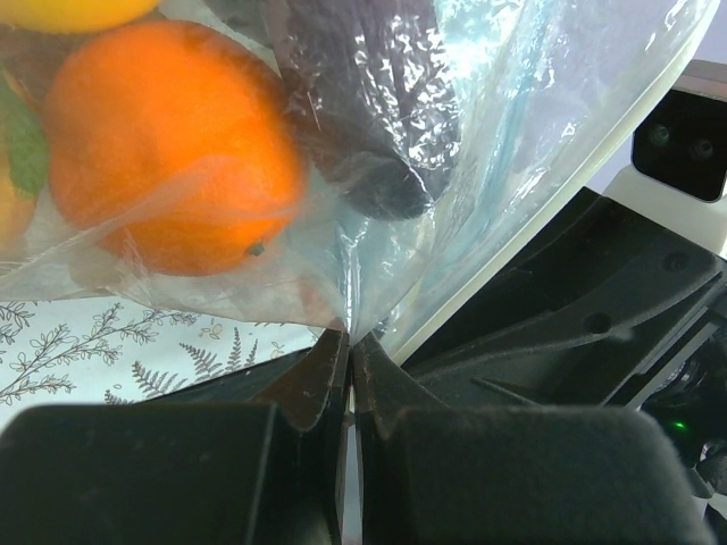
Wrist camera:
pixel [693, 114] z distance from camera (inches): 6.4
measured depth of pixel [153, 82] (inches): 4.0
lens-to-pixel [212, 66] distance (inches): 4.1
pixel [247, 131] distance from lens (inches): 4.3
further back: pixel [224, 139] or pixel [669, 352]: pixel [669, 352]
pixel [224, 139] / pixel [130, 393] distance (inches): 7.8
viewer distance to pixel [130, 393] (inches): 9.9
